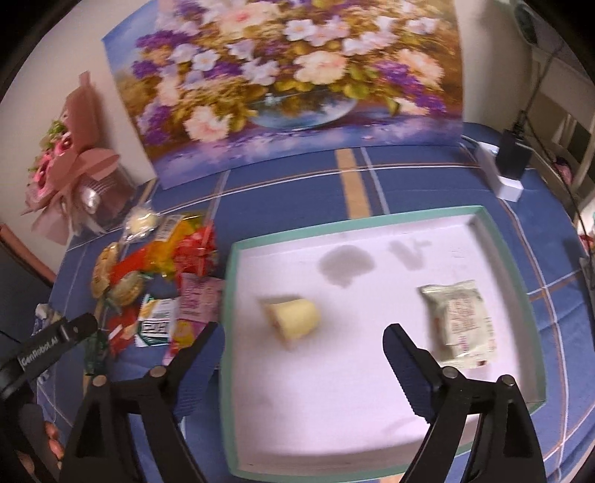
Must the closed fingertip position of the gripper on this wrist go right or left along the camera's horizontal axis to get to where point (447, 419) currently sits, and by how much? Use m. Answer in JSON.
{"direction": "right", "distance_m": 0.042}

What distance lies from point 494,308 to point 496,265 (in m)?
0.050

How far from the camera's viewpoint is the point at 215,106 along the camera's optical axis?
11.31 inches

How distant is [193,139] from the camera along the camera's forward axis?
12.96 inches

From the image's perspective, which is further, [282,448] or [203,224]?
[203,224]

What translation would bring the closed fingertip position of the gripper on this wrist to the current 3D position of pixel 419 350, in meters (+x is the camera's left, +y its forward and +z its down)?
(-0.046, -0.052, -0.001)

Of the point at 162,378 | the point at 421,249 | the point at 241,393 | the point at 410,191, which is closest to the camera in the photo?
the point at 162,378

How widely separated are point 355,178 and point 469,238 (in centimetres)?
17.4

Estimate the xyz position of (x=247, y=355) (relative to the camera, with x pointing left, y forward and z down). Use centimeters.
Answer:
(5.2, 20.1, 9.0)

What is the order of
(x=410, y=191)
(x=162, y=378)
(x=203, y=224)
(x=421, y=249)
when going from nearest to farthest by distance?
(x=162, y=378) → (x=421, y=249) → (x=410, y=191) → (x=203, y=224)

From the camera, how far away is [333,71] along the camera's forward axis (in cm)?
24.7

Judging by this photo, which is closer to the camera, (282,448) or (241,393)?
(282,448)

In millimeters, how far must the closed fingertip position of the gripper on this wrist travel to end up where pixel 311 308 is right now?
62

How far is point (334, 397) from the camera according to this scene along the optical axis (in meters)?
0.168

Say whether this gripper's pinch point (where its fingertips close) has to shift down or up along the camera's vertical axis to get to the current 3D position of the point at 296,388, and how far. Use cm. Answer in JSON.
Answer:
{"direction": "down", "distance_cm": 7.5}

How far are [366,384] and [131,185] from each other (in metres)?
0.613

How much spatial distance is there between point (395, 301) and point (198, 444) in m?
0.247

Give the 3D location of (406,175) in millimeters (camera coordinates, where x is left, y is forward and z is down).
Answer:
(-150, 286, -123)

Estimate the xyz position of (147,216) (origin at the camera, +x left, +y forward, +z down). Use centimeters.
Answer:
(25.5, 31.1, -7.4)

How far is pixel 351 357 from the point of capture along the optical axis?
7.23 inches

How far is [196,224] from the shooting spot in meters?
0.291

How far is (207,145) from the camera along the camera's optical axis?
339 millimetres

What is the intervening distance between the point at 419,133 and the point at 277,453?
471mm

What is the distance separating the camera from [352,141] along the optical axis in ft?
1.090

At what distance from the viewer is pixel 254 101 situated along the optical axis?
0.936ft

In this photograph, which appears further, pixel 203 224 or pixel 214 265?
pixel 203 224

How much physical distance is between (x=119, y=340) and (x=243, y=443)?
0.204 m
